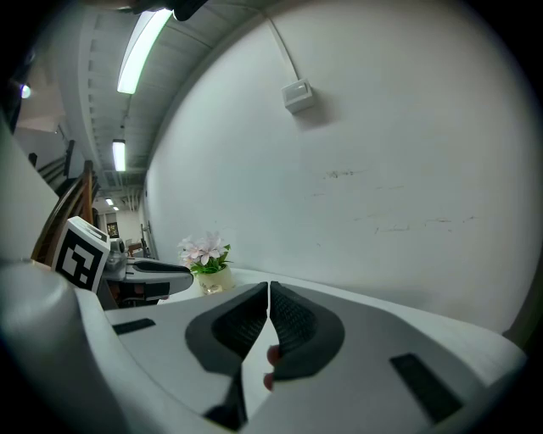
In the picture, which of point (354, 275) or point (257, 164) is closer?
point (354, 275)

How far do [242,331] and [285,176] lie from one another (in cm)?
36.9

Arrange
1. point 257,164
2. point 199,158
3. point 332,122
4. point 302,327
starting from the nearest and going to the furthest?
1. point 302,327
2. point 332,122
3. point 257,164
4. point 199,158

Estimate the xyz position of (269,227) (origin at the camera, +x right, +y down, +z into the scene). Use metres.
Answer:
(-0.008, 0.034, 0.430)

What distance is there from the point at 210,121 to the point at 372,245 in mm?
870

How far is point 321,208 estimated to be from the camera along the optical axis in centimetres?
32.6

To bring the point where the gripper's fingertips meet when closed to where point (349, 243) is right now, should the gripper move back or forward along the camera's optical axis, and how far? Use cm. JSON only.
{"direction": "forward", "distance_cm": 18.8}

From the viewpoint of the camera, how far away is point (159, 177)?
131.1 centimetres

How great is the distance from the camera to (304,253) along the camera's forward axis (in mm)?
370

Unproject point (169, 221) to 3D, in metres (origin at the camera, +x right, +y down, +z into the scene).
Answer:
(-1.092, 0.044, 1.156)

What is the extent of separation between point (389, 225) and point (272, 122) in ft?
1.472

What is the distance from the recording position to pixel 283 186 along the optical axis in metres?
0.381

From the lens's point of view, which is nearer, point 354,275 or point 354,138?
point 354,138

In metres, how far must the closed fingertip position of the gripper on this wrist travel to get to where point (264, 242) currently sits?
0.345

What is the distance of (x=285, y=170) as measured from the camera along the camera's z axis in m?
0.370

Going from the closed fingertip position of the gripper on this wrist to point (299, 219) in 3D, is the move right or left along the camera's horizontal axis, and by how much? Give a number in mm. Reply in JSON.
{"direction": "right", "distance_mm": 89}

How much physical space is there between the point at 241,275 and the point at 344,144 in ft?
1.784

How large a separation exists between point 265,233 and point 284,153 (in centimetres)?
27.2

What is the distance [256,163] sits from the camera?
0.426 m

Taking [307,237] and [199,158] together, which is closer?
[307,237]

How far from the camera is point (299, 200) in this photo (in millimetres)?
359

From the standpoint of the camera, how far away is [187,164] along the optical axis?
0.746m

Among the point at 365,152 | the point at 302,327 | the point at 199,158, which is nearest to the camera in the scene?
the point at 302,327

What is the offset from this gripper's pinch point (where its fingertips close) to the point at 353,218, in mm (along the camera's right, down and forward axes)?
(208, -51, 178)

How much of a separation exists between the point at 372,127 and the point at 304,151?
18.8 cm

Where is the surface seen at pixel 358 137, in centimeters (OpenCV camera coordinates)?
(21.2, -19.5, 24.8)

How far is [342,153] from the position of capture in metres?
0.277
